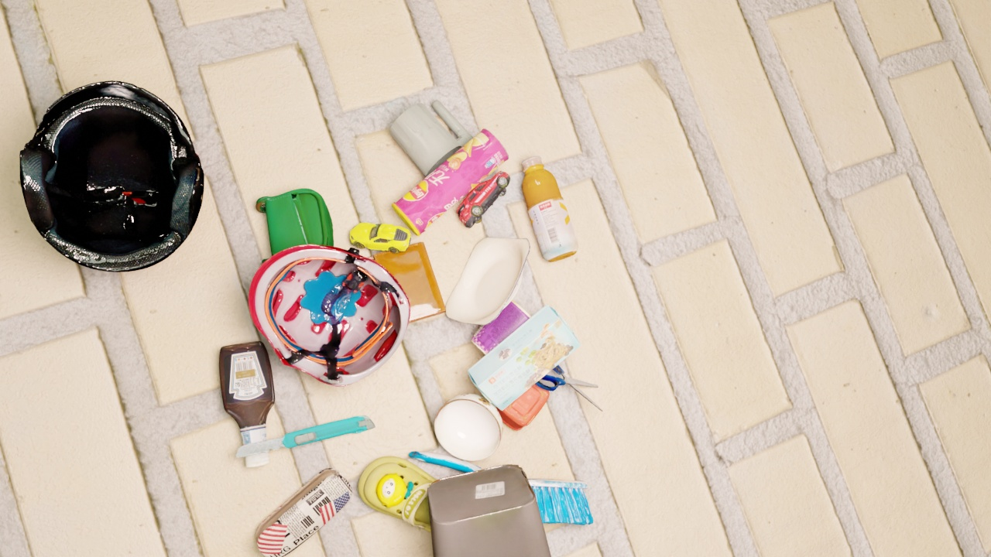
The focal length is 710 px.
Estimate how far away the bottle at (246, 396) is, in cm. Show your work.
Edge pixels: (240, 343), (258, 466)
Physical span parallel to the image plane ≈ 19.8 cm
Span in pixels = √((258 − 240)² + (466 − 343)²) = 124 px
Distance from the camera = focal length × physical span ÷ span in pixels = 710 × 19.8 ÷ 124 = 113.4 cm
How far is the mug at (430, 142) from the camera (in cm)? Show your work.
Edge pixels: (406, 108), (448, 157)
Physical span parallel to the image plane ≈ 11.4 cm
Span in pixels = √((448 − 406)² + (157 − 108)²) = 65 px
Distance from the camera = focal length × physical span ÷ span in pixels = 710 × 11.4 ÷ 65 = 124.5 cm
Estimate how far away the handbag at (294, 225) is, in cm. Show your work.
Edge pixels: (268, 230), (330, 216)
Physical span parallel to the image plane ≈ 10.7 cm
Span in pixels = √((330 − 268)² + (230 − 216)²) = 64 px
Distance from the camera = focal length × physical span ÷ span in pixels = 710 × 10.7 ÷ 64 = 118.7 cm
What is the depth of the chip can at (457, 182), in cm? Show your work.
Edge pixels: (404, 222), (501, 143)
Physical span parallel to the image plane ≈ 21.6 cm
Span in pixels = √((501 − 404)² + (222 − 143)²) = 125 px
Distance from the camera = focal length × physical span ÷ span in pixels = 710 × 21.6 ÷ 125 = 122.7 cm
